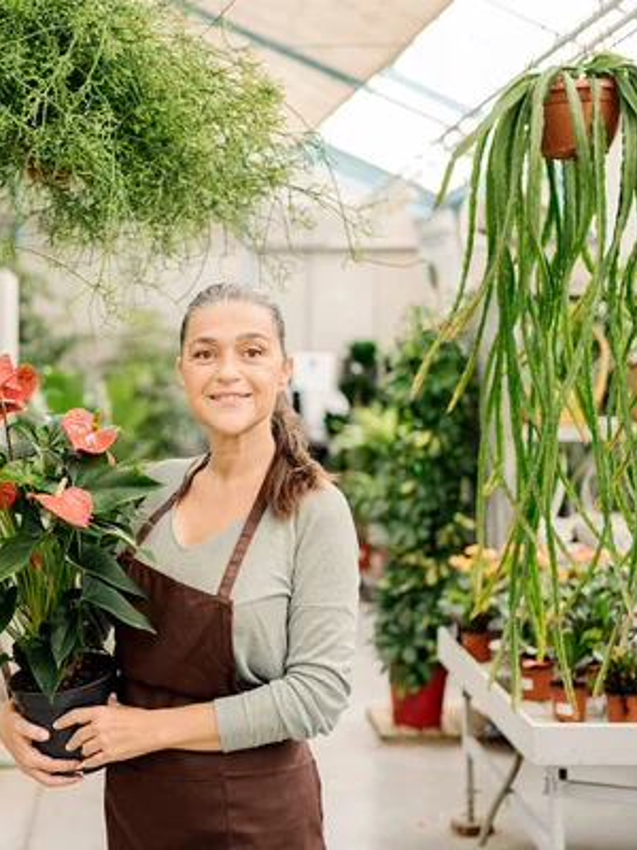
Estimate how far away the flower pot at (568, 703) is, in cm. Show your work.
Endpoints: (559, 684), (560, 722)
Actual size ≈ 8.8 cm
Apparent size = √((560 - 559)² + (722 - 684)²) = 38 px
Focal length ≈ 1250 px
Depth = focal length · actual size / apparent size = 1250 · 8.8 / 38 = 289.5 cm
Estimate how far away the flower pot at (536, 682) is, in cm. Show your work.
Endpoints: (536, 659), (536, 702)
Actual size ≈ 11.0 cm
Apparent size = 702 - 659 = 43 px
Depth = focal length · actual size / apparent size = 1250 · 11.0 / 43 = 319.8 cm
